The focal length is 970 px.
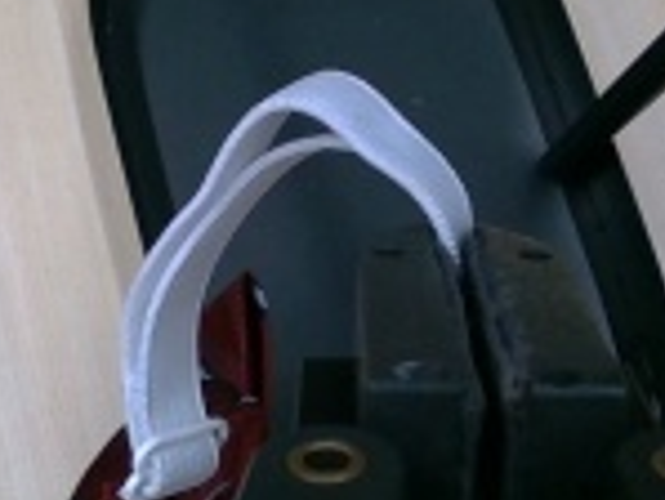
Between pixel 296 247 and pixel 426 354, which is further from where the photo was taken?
pixel 296 247

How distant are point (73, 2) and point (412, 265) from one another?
0.911ft

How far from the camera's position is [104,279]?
1.059 feet

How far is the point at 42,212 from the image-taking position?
0.325 m

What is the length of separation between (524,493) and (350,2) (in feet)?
0.967

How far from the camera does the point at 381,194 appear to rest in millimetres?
336

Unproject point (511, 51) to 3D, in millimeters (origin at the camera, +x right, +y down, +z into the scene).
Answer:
(65, -73, 351)

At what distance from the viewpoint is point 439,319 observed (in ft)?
0.286

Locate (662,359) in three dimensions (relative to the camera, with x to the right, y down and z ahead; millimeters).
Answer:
(109, 36, 317)

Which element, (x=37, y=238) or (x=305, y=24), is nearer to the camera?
(x=37, y=238)

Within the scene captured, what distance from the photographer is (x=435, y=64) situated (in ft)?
1.140

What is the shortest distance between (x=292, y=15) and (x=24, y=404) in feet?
0.527

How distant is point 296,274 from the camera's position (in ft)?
1.074

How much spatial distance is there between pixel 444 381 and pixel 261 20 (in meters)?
0.286

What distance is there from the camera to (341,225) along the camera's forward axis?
1.090ft

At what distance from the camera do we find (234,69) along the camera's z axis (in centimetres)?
34.0

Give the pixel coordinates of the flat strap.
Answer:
(216, 234)
